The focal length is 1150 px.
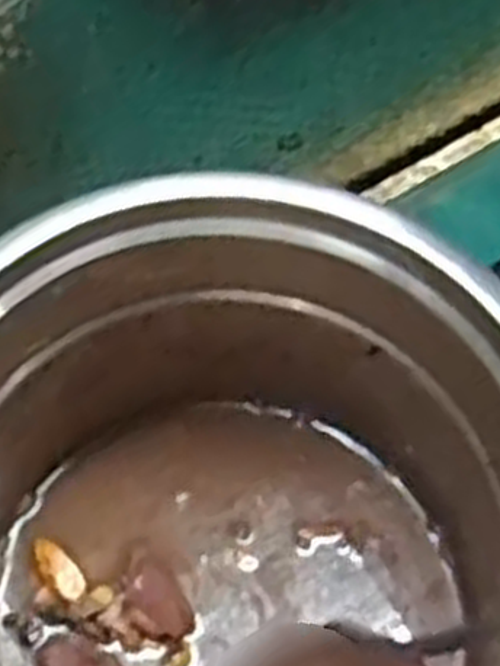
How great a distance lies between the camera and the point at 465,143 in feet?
2.634

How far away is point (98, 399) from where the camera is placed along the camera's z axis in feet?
1.761

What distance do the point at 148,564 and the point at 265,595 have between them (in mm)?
58

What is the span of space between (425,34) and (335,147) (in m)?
0.087

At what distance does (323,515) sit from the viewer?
586 mm

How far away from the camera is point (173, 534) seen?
57.8cm

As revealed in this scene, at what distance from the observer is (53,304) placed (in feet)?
1.546

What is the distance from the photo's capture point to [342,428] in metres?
0.589

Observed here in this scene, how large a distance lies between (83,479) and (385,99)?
30.6cm

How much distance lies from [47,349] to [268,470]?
0.529 ft

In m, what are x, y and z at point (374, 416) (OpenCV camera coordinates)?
(0.058, 0.039, 0.558)

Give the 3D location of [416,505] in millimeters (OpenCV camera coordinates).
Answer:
(81, 84, 582)

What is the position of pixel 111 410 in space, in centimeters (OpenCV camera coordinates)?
(-6.6, 3.7, 54.5)

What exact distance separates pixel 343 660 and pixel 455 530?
152mm

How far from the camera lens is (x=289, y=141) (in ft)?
2.205

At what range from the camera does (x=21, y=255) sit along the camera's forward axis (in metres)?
0.444

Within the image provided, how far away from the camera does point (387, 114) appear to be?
0.731m

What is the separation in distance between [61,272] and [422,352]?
153mm
